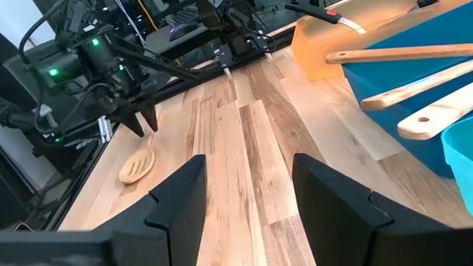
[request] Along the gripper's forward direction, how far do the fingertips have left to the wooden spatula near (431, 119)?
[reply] 0.100 metres
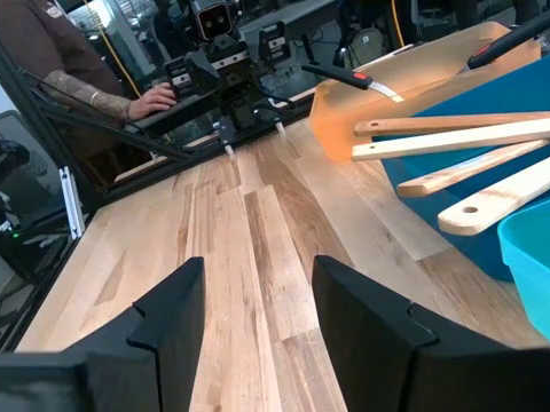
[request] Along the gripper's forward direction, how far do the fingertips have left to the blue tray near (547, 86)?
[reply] 0.293 metres
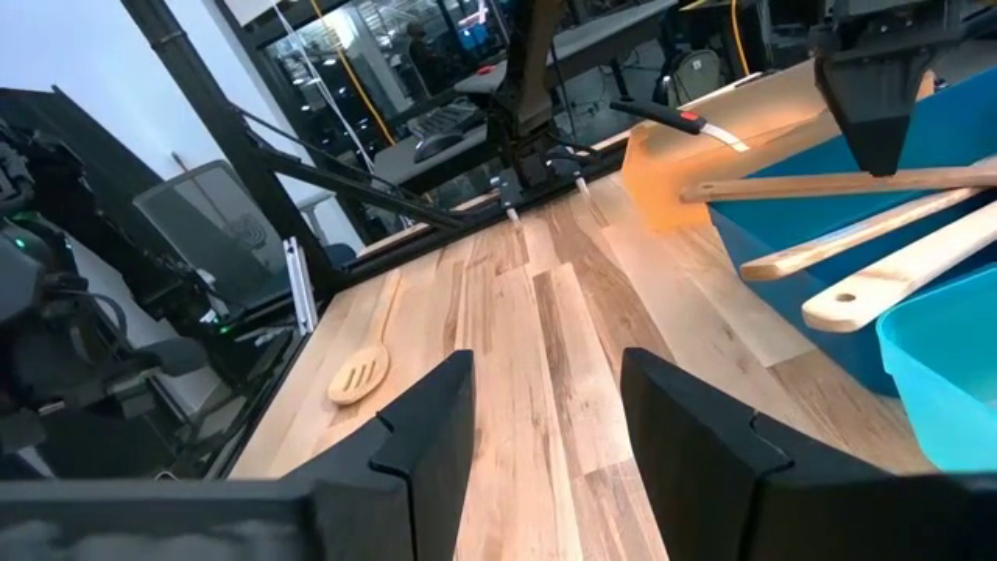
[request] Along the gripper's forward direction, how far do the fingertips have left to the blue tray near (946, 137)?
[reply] 0.293 metres
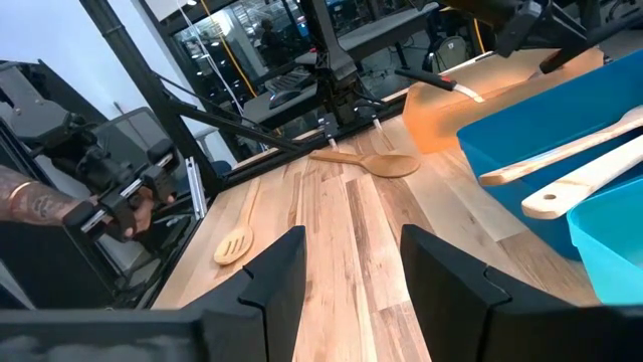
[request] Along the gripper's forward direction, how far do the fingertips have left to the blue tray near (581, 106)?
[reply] 0.292 metres
